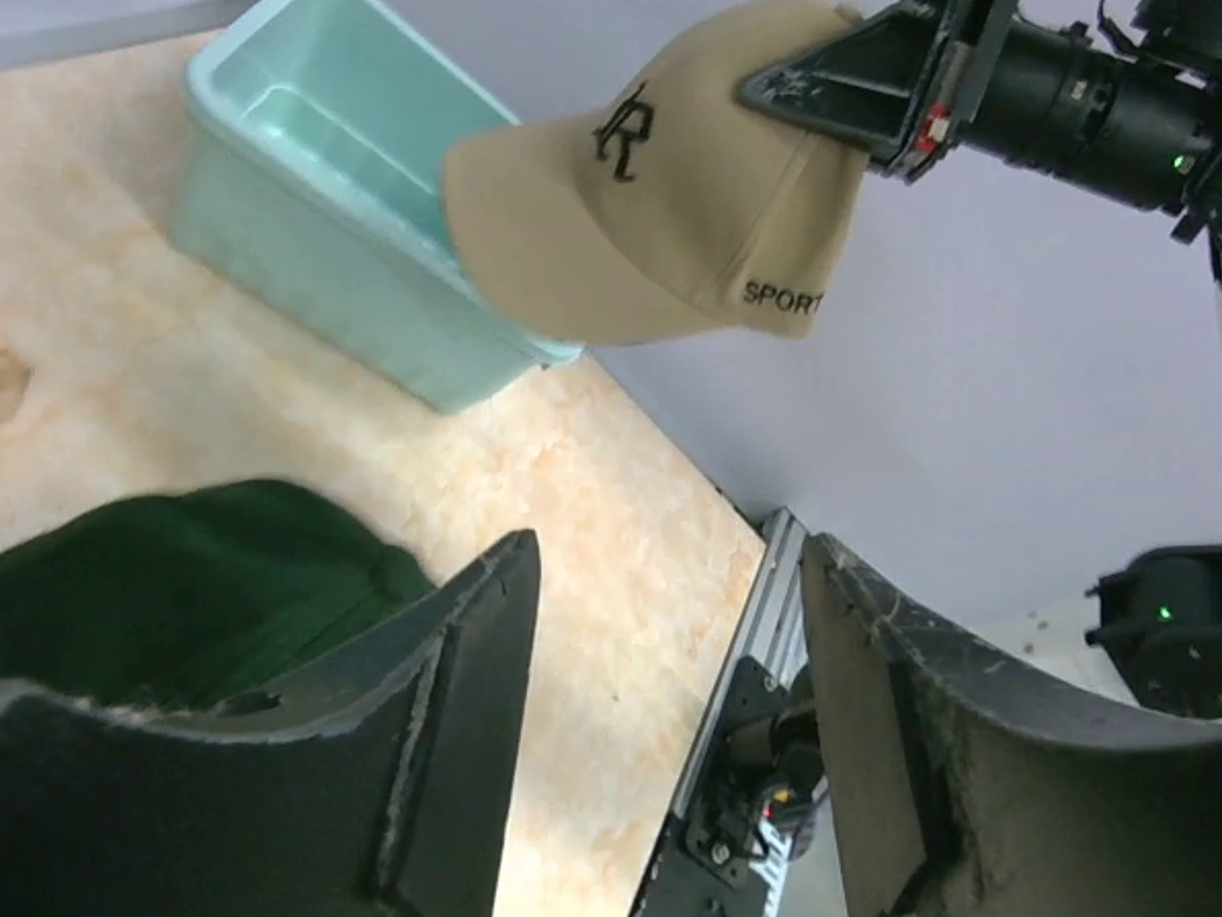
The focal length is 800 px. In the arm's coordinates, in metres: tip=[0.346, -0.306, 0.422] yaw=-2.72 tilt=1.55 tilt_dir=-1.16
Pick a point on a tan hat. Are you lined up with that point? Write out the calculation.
Tan hat: at (671, 212)
Spot straight below the gripper: (166, 878)
Error right in the picture ~ 0.067 m
Error up in the picture ~ 0.265 m
Picture right, in the arm's axes = (cos(yaw), sin(yaw)) = (cos(-2.72), sin(-2.72)) = (-0.912, -0.409)
Picture up, in the arm's axes = (-sin(yaw), cos(yaw)) = (0.409, -0.912)
Move = error right * picture right + error up * picture up = 0.067 * (-0.912, -0.409) + 0.265 * (0.409, -0.912) = (0.047, -0.269) m
Goal = tip + move = (0.346, -0.306) + (0.047, -0.269) = (0.393, -0.575) m
Distance to move = sqrt(0.047**2 + (-0.269)**2) = 0.273 m
Lined up (within 0.02 m)? 0.273 >= 0.02, so no
